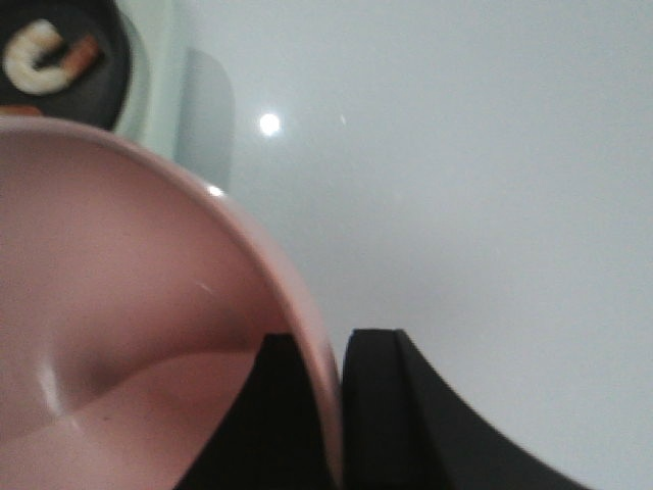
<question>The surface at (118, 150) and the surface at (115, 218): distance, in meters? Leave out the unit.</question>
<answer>0.021</answer>
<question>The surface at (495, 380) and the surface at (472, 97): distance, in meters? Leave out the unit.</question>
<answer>0.154</answer>
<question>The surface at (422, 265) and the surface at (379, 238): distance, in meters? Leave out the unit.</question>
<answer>0.027</answer>
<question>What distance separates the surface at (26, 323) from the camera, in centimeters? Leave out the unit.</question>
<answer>14.8</answer>
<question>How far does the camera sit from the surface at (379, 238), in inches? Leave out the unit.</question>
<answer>10.6</answer>
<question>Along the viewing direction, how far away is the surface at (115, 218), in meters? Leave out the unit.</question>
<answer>0.136</answer>
